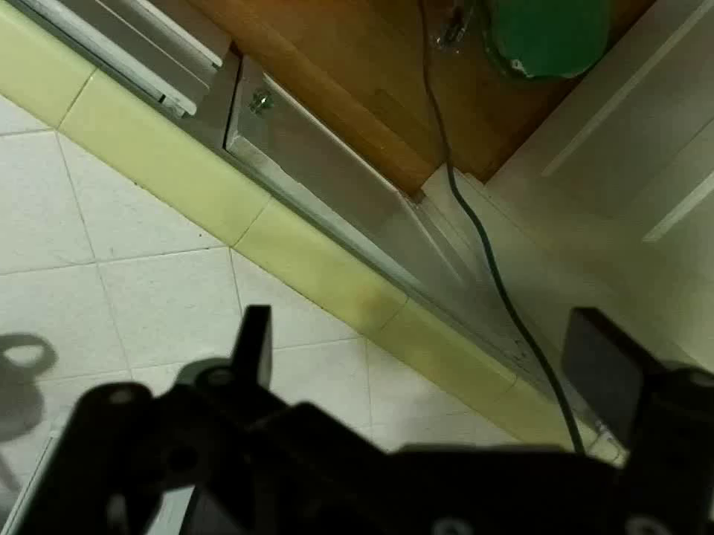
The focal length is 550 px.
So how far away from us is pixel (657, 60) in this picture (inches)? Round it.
46 in

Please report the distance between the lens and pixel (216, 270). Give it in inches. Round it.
18 in

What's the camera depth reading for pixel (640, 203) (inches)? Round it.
39 in

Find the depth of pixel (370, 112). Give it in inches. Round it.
52 in

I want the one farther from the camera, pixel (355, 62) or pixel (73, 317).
Pixel (355, 62)

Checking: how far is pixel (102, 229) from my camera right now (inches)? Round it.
17 in

